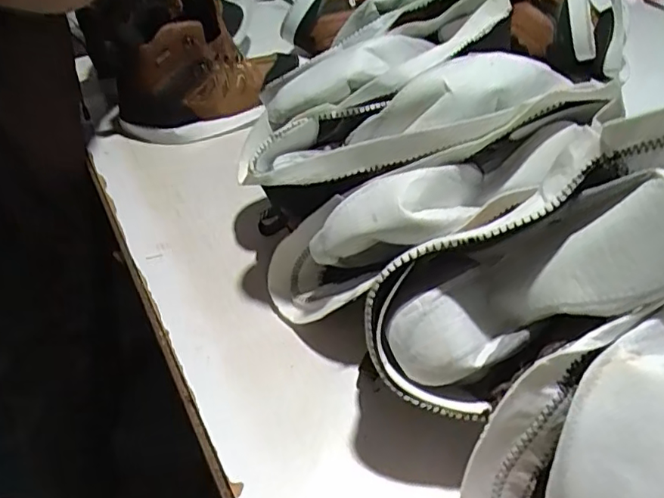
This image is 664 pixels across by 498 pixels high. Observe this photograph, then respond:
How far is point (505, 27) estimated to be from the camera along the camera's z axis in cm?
56.1

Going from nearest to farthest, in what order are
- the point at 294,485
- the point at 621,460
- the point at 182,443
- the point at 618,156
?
the point at 621,460 → the point at 618,156 → the point at 294,485 → the point at 182,443

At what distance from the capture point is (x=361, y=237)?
425 millimetres

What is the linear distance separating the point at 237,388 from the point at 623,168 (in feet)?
1.042

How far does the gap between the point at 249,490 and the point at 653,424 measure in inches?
9.88

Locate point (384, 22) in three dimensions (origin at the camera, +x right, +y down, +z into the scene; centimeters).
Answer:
(5.2, -22.5, 55.5)

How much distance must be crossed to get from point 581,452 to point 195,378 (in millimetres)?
288

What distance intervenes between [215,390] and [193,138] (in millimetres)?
395

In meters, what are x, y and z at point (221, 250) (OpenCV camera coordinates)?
(-0.112, 0.001, 0.564)

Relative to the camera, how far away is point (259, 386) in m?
0.450

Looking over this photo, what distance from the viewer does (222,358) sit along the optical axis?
0.468 metres

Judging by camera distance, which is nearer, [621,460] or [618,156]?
[621,460]

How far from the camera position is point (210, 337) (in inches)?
18.90

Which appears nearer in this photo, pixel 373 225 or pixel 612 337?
pixel 612 337

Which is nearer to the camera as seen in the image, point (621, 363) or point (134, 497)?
point (621, 363)

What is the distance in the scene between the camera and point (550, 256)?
35.8cm

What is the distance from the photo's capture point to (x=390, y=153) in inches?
17.26

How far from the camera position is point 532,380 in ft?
1.065

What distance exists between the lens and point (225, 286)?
0.521 metres

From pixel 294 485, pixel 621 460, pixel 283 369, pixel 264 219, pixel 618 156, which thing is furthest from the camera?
pixel 264 219

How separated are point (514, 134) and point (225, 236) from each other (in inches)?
11.84

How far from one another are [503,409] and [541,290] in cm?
8.1

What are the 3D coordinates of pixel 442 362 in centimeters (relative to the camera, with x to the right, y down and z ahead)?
(7.1, 7.3, 36.0)
